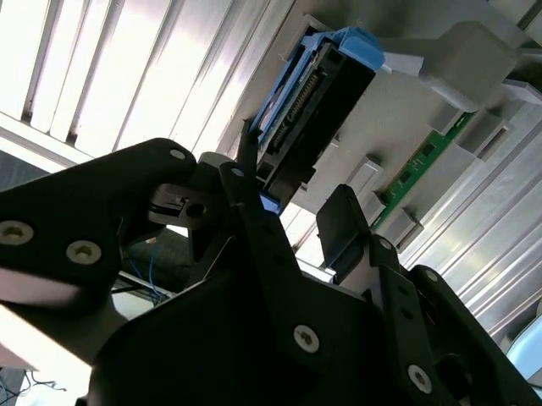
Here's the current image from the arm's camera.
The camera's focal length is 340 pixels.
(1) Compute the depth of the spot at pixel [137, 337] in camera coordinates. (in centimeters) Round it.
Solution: 6 cm.
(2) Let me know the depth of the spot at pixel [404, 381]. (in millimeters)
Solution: 64 mm.
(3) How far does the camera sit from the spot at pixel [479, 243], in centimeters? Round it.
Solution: 35 cm.
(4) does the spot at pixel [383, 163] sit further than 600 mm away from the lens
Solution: No.
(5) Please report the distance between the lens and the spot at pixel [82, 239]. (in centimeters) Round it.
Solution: 7 cm.
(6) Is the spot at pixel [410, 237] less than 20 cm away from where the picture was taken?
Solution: No.
